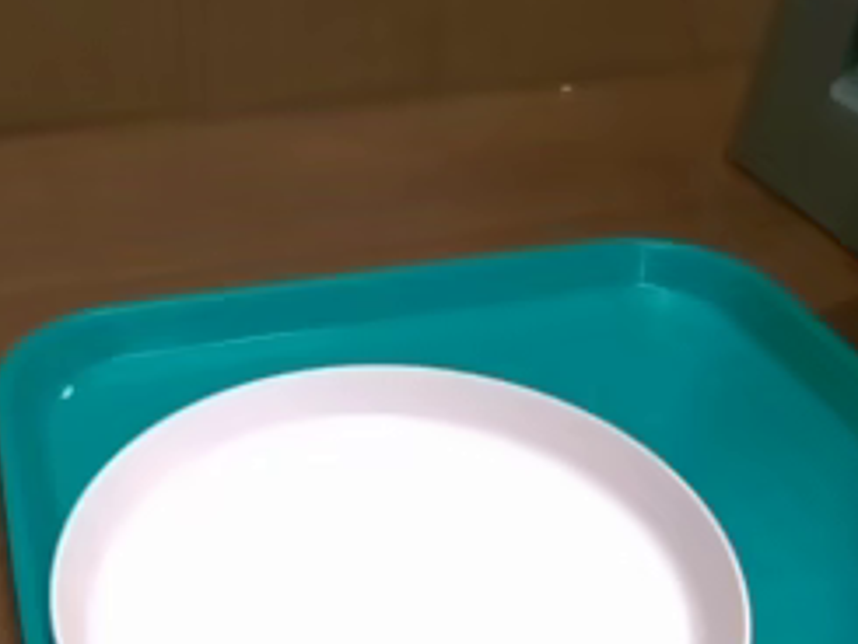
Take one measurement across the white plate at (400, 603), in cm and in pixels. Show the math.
True size ~ 18.2 cm
Edges: (54, 619), (747, 619)
Size in the image = 747 - 54 = 693 px
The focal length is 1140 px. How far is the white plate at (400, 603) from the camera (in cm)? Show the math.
Distance = focal length * true size / size in the image = 1140 * 18.2 / 693 = 29.9 cm
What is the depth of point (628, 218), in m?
0.533
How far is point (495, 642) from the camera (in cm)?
31.1
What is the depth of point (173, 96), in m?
0.594
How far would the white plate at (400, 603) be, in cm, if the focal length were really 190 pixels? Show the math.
Distance = focal length * true size / size in the image = 190 * 18.2 / 693 = 5.0 cm
